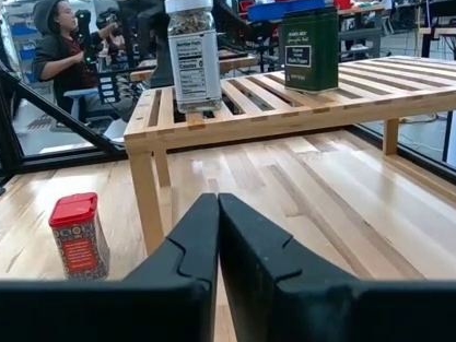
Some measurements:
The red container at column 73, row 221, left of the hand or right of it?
Pretty sure it's left.
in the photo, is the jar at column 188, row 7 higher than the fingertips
Yes.
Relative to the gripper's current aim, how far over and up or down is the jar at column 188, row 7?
Correction is 0.007 m to the left and 0.069 m up.
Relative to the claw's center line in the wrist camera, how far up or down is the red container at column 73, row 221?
0.136 m down.
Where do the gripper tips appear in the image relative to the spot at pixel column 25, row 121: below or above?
The gripper tips appear below the spot at pixel column 25, row 121 in the image.
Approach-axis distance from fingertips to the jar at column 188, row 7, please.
0.269 m forward.
